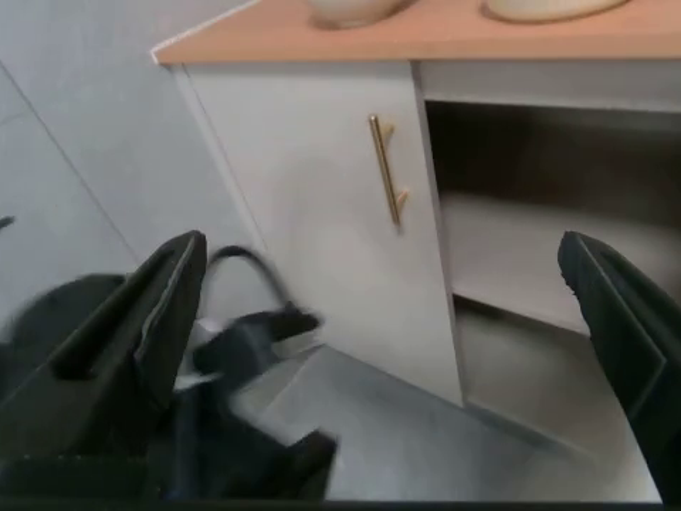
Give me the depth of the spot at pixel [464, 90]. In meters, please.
Around 0.452 m
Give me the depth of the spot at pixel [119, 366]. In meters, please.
Around 0.078 m
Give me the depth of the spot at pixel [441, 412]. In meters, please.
Around 0.965 m
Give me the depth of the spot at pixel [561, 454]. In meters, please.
Around 0.837 m
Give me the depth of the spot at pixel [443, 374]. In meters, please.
Around 0.847 m
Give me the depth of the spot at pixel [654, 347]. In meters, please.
Around 0.082 m
